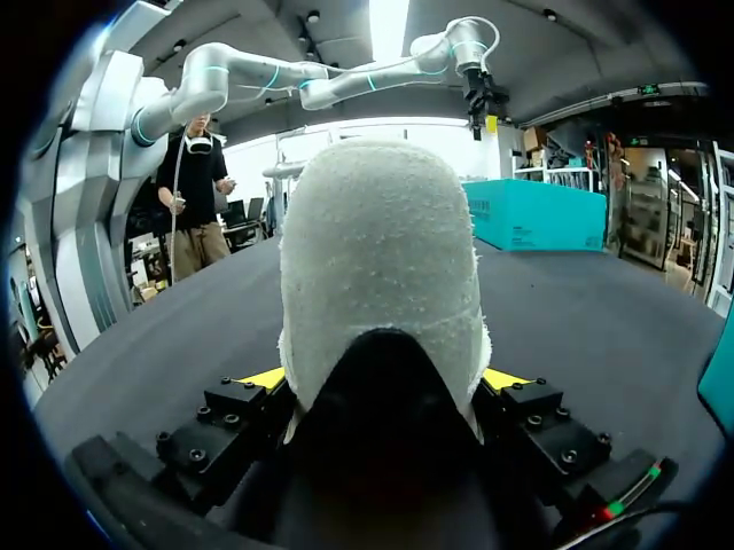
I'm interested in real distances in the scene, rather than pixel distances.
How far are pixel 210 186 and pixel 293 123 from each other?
417.8cm

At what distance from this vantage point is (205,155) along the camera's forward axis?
90.3 cm

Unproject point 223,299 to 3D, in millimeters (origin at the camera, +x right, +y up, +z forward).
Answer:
(-216, -24, 269)

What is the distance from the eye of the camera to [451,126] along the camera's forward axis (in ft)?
13.31

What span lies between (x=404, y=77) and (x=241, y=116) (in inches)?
221.57

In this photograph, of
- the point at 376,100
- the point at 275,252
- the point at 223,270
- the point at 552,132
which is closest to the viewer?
the point at 223,270

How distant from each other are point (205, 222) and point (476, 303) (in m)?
1.49

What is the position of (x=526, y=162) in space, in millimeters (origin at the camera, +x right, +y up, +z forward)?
(2962, 2506, 3952)

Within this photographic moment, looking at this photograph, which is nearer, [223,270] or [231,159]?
[223,270]

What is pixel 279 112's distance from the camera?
386.6cm

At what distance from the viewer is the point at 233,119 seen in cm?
377.1

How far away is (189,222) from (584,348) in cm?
155.0

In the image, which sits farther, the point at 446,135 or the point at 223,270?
the point at 446,135

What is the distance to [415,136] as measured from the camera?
4.17 m

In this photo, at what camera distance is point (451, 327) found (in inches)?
2.39

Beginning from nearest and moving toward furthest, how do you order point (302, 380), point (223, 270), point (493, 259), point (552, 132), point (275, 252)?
point (302, 380) < point (493, 259) < point (223, 270) < point (275, 252) < point (552, 132)

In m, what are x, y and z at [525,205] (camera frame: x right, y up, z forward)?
(0.261, 0.142, 0.377)

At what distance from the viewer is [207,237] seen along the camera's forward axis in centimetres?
107.9

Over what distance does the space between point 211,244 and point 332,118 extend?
14.014 ft

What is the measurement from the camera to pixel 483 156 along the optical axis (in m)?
4.19

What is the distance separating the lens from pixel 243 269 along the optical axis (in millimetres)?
404

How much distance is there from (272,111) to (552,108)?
5.61 meters
